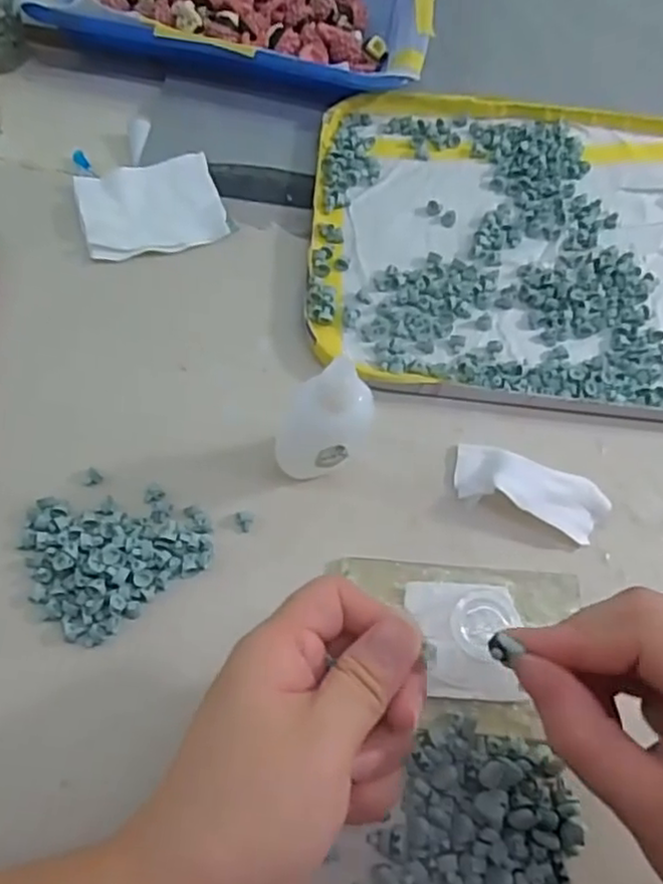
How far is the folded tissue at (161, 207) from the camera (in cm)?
38.4
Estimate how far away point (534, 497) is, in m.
0.310
